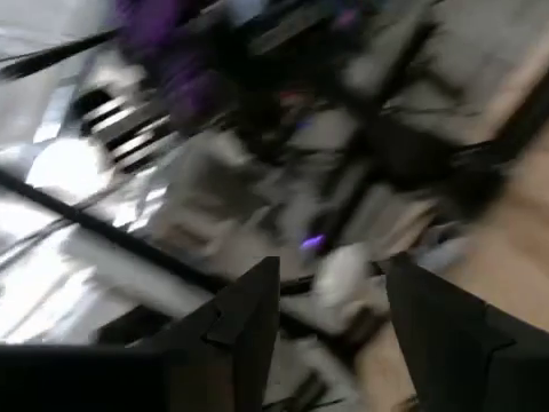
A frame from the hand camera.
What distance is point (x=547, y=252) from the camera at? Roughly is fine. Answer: 0.42 m
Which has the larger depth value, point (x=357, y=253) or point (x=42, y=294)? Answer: point (x=42, y=294)
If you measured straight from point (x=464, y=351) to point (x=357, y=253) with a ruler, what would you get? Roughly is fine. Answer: 0.45 m
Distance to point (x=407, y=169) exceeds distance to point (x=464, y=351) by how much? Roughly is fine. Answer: 0.48 m
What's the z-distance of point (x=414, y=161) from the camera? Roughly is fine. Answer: 0.54 m
